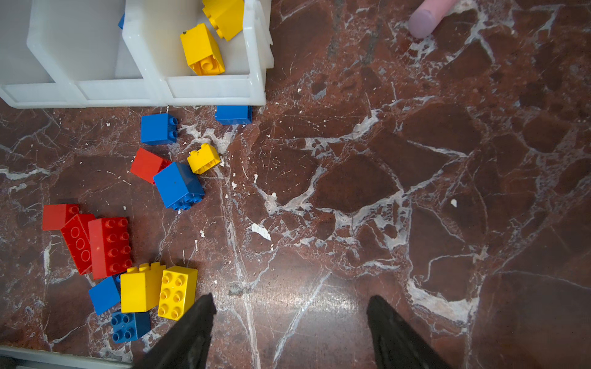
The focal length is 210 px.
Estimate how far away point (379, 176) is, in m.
0.223
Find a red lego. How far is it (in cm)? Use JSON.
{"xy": [148, 163], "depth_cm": 25.7}
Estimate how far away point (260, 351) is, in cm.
23.0
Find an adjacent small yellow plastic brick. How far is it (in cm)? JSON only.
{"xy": [179, 278], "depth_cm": 23.1}
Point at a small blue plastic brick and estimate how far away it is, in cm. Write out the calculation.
Location: (158, 126)
Endpoints: (141, 129), (176, 129)
Span in the image = 176 - 141 = 35 px
Physical span ~ 4.3 cm
Distance from the camera = focal length * physical span / span in the image = 210 * 4.3 / 35 = 25.8 cm
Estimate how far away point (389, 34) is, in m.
0.232
